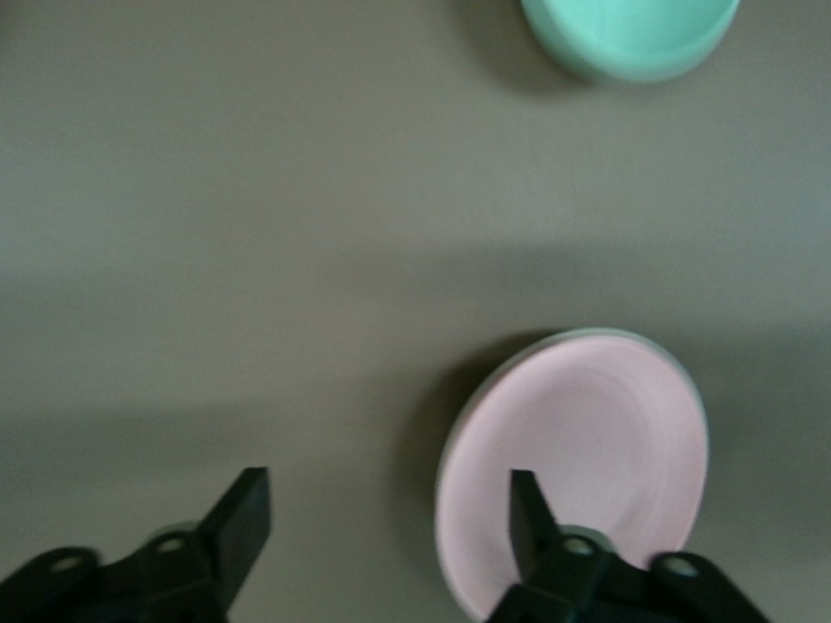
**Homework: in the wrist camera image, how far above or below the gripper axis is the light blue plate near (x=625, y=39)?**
Up: 212mm

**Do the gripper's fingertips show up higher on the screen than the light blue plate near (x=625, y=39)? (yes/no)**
No

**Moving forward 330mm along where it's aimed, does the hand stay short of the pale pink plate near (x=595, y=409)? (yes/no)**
No

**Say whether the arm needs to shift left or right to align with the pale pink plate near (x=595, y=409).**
Right

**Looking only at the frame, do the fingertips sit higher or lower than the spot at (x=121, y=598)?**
Higher

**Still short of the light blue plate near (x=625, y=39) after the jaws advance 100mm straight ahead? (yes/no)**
Yes

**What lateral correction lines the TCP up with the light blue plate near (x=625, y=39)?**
Right: 129mm

